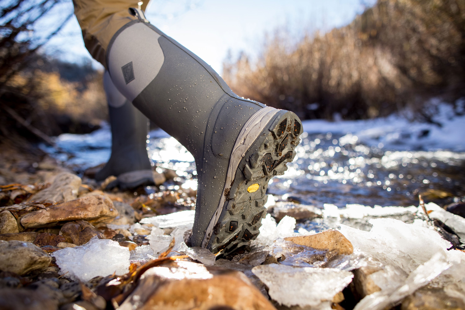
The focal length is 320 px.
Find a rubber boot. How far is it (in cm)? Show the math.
Position in the image: (207, 131)
Edge pixels: (130, 10), (264, 214)
Apparent size = √((264 − 130)² + (214 − 10)²) = 244 px
Physical size ≈ 42.5 cm
Distance from the camera = focal length × physical size / apparent size = 320 × 42.5 / 244 = 55.7 cm
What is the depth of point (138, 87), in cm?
59.5
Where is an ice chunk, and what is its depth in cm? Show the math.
Position in the image: (397, 242)
Edge pixels: (340, 230), (448, 251)
Apparent size = √((448 − 340)² + (251 − 230)²) = 110 px
Physical size ≈ 17.1 cm
Distance from the camera = focal length × physical size / apparent size = 320 × 17.1 / 110 = 49.7 cm
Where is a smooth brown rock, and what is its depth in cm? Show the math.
Position in the image: (73, 212)
Edge pixels: (21, 220), (114, 207)
Apparent size = √((114 − 21)² + (220 − 207)²) = 94 px
Physical size ≈ 17.7 cm
Distance from the camera = focal length × physical size / apparent size = 320 × 17.7 / 94 = 60.3 cm
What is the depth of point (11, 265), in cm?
40.1
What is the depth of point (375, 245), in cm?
50.8
